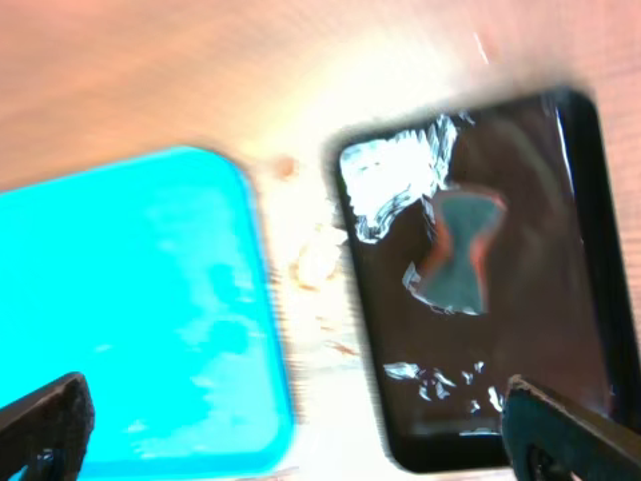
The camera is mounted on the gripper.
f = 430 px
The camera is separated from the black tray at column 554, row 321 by 35.3 cm.
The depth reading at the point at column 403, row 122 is 36.0 cm.
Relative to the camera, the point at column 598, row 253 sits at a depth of 33.8 cm.
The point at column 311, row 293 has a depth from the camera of 38.7 cm.
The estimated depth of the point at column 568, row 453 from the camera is 7.6 cm.
